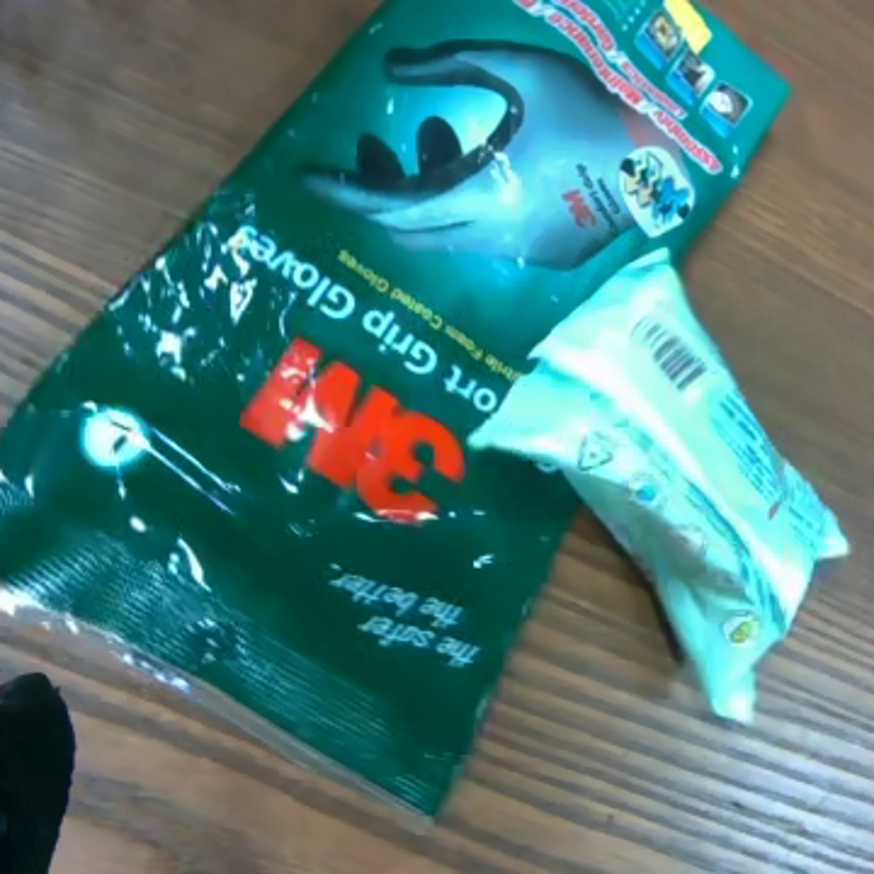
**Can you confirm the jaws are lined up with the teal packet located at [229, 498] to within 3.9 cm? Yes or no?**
no

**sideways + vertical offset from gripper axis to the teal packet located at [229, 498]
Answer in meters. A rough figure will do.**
left by 0.07 m and down by 0.03 m

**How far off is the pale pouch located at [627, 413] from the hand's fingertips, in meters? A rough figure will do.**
about 0.13 m

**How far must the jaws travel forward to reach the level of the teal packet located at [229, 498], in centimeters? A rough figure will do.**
about 10 cm

